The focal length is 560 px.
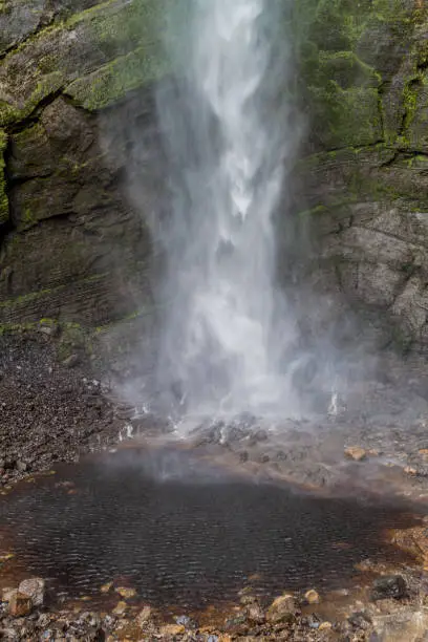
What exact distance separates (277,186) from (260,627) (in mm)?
13551

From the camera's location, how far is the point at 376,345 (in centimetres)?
1697

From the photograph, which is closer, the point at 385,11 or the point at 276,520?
the point at 276,520

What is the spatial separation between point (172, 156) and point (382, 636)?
46.1 ft

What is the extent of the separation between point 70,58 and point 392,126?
924 centimetres

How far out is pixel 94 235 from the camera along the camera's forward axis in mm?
16734

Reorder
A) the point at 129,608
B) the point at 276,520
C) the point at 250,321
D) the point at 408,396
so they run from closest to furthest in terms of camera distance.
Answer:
the point at 129,608 → the point at 276,520 → the point at 408,396 → the point at 250,321

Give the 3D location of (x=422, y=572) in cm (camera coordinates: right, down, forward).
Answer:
(301, 364, 807)

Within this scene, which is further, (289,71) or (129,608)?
(289,71)

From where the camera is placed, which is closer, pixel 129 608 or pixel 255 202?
pixel 129 608

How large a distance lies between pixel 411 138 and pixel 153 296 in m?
8.91

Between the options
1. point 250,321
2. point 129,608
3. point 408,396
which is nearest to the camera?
point 129,608

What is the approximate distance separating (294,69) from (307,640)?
15.3 meters

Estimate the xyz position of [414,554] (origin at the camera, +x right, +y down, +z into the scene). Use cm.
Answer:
(306, 356, 851)

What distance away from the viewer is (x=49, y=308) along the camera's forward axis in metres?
16.6

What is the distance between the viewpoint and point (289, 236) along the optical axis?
1795 centimetres

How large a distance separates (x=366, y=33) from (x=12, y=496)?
14972mm

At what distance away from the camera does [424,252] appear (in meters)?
15.9

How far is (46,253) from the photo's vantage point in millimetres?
16359

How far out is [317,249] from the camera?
1772cm

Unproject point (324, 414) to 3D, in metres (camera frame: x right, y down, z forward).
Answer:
(2.85, 2.42, 14.38)

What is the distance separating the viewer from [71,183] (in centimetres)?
1600

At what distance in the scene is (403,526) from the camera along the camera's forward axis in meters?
9.32
